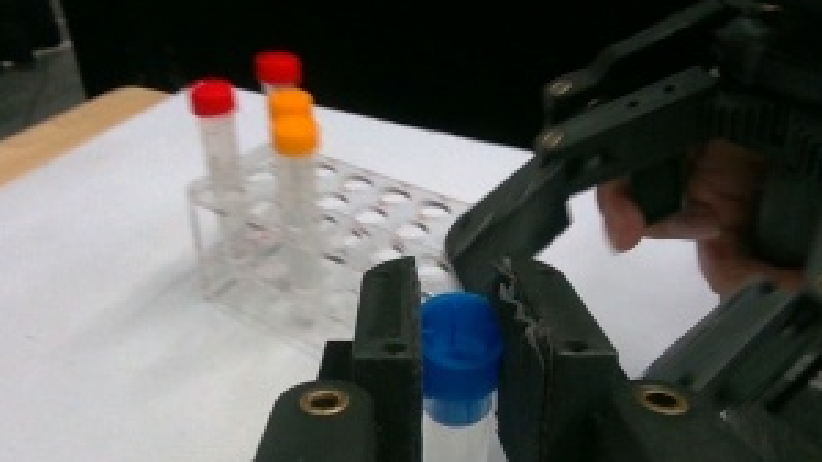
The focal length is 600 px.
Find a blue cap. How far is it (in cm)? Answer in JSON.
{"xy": [460, 323], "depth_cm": 9.8}
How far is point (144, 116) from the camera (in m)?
0.54
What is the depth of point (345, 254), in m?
0.28
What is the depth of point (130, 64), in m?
1.41
